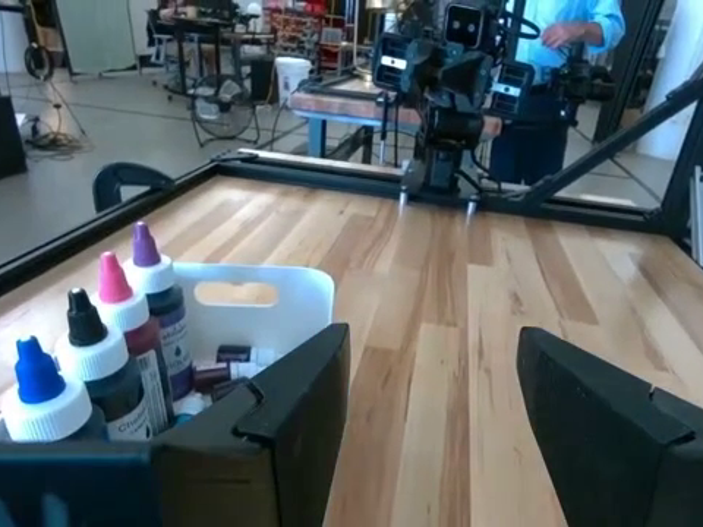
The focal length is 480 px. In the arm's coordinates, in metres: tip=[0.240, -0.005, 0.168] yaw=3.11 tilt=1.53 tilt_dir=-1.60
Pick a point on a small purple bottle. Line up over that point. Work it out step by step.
Small purple bottle: pixel (151, 275)
Where the gripper would land: below the picture
Error right in the picture ≈ -0.152 m
Error up in the picture ≈ 0.160 m
Picture right, in the arm's axes = (cos(yaw), sin(yaw)) = (cos(3.11), sin(3.11)) = (-1.000, 0.032)
Picture up, in the arm's axes = (-sin(yaw), cos(yaw)) = (-0.032, -1.000)
Move = error right * picture right + error up * picture up = -0.152 * (-1.000, 0.032) + 0.160 * (-0.032, -1.000) = (0.147, -0.165) m
Goal = tip + move = (0.240, -0.005) + (0.147, -0.165) = (0.387, -0.170) m
Length of the move = sqrt(0.147^2 + (-0.165)^2) = 0.221 m
Lined up already (within 0.02 m)? 0.221 >= 0.02, so no
